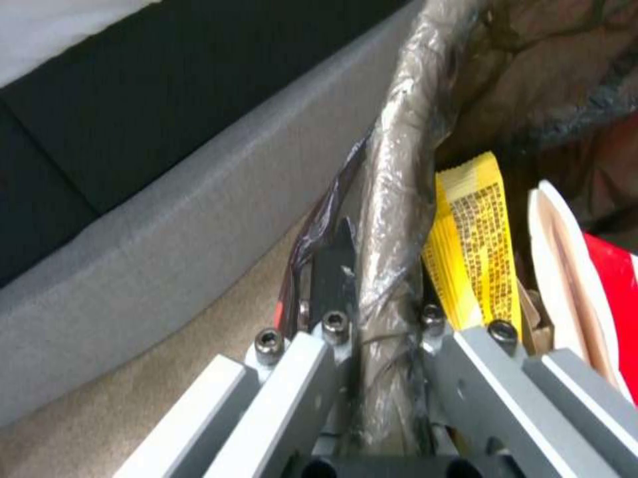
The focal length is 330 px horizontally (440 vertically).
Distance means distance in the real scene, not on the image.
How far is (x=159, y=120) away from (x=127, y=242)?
103 mm

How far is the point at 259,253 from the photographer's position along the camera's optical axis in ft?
1.600

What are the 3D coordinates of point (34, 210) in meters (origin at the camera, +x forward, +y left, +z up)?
(0.298, 0.263, 0.022)

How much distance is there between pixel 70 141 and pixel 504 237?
337 mm

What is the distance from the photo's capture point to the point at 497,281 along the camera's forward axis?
0.131 meters

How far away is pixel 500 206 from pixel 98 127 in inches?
12.63

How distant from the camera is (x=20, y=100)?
247 millimetres

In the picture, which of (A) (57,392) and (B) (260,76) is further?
(A) (57,392)

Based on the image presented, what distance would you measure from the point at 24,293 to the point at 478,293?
41.1 cm

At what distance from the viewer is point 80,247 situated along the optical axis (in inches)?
13.07

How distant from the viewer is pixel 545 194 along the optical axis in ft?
0.543

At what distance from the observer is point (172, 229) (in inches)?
14.19

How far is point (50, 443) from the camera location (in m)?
0.429

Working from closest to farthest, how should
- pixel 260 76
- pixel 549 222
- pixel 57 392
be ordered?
pixel 549 222
pixel 260 76
pixel 57 392

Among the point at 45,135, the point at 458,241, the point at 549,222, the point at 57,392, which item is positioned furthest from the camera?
the point at 57,392

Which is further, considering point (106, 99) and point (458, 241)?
point (106, 99)

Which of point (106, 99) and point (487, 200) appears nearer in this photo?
point (487, 200)

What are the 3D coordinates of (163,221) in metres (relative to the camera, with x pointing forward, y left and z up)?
(0.349, 0.165, 0.016)

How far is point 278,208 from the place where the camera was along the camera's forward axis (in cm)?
45.9

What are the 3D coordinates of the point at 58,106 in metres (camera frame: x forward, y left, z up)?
(0.263, 0.213, 0.084)

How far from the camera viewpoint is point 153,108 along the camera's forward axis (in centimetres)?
30.4

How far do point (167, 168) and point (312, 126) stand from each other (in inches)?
6.89

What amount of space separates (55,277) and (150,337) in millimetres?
146
